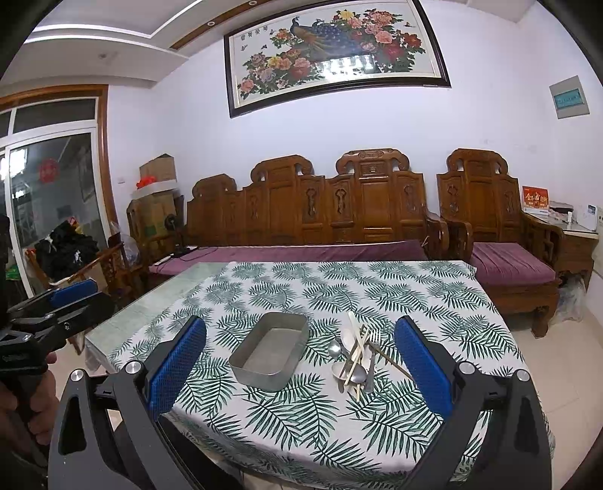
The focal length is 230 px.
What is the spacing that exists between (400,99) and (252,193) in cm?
138.5

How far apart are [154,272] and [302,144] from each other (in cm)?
153.2

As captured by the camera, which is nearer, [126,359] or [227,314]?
[126,359]

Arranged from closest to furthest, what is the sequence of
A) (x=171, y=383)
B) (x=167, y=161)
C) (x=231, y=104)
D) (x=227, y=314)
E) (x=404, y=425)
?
(x=171, y=383) < (x=404, y=425) < (x=227, y=314) < (x=231, y=104) < (x=167, y=161)

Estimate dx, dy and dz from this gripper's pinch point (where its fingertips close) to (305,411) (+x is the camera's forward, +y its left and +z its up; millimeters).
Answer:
(220, -9, -246)

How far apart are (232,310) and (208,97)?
207.3cm

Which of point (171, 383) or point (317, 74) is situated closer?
point (171, 383)

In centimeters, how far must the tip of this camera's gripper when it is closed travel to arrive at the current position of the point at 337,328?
48.5

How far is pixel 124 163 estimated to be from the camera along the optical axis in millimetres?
1838

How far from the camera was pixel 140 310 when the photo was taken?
778 millimetres

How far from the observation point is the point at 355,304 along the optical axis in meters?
0.673

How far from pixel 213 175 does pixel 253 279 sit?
1.484 metres

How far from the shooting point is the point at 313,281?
33.99 inches

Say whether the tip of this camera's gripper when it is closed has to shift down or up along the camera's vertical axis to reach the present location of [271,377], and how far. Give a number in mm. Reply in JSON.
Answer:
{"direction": "down", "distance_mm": 192}

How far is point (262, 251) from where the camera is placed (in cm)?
169.0

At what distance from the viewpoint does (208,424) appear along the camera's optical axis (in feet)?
1.064

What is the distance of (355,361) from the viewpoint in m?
0.420

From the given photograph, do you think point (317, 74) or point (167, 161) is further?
point (167, 161)

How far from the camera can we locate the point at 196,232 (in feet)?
6.912

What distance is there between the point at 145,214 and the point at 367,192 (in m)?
1.979

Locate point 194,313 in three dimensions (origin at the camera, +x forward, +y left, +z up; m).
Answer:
(0.725, 0.365, -0.205)

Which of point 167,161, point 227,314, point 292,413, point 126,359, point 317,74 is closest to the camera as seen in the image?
point 292,413

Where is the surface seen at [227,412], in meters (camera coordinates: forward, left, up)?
(0.354, 0.138, -0.302)

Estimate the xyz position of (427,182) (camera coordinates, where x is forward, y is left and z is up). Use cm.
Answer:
(140.4, -89.6, 50.3)

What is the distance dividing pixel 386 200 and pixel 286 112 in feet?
3.379

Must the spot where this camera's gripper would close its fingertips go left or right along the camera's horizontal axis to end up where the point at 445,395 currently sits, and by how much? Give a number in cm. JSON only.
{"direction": "right", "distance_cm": 5.1}

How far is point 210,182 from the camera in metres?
1.991
